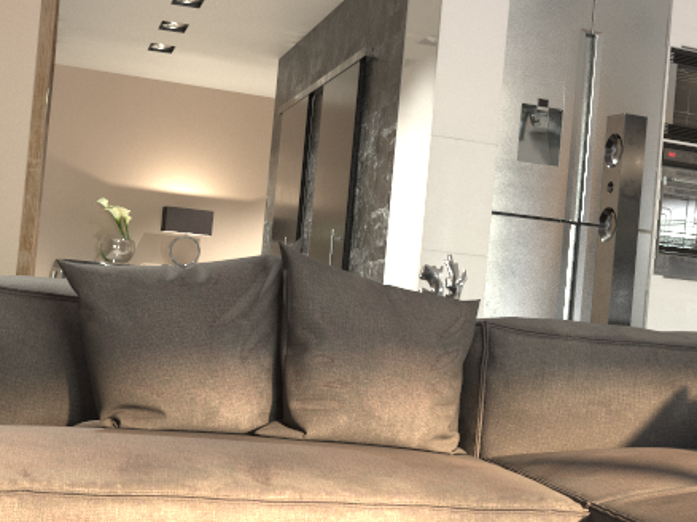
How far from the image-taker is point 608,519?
2.27 m

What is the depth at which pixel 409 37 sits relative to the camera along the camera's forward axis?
266 inches

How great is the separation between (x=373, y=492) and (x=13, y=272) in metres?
3.14

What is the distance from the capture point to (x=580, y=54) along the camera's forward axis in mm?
6481

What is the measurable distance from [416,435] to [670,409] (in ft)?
2.17

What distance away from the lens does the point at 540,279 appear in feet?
21.0

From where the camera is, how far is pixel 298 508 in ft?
7.35

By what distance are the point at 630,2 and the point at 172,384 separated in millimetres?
4469

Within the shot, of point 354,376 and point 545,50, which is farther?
point 545,50

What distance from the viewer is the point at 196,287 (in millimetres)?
2794

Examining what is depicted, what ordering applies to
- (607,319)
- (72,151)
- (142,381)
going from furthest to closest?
1. (72,151)
2. (607,319)
3. (142,381)

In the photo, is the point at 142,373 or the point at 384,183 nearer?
the point at 142,373

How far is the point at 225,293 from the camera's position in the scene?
9.19 ft

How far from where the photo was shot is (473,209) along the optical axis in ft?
20.6

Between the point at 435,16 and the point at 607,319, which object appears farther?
the point at 435,16

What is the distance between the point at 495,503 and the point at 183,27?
826cm

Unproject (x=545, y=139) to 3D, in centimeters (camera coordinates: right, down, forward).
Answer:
(93, -58, 656)

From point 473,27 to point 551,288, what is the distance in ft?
4.07

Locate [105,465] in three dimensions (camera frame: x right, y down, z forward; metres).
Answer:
(-0.38, 0.32, 2.28)

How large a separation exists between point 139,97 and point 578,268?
22.5ft

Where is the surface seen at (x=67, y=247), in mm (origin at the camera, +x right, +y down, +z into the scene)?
(-2331, -112, 12336)

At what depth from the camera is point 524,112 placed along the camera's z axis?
21.4 feet

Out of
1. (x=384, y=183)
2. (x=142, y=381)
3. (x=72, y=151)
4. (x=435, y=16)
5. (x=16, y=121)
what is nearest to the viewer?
(x=142, y=381)
